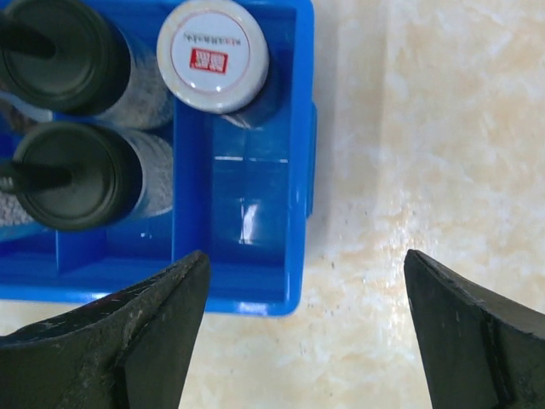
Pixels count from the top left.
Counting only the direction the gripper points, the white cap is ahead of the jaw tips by 0.114 metres.
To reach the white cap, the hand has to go left.
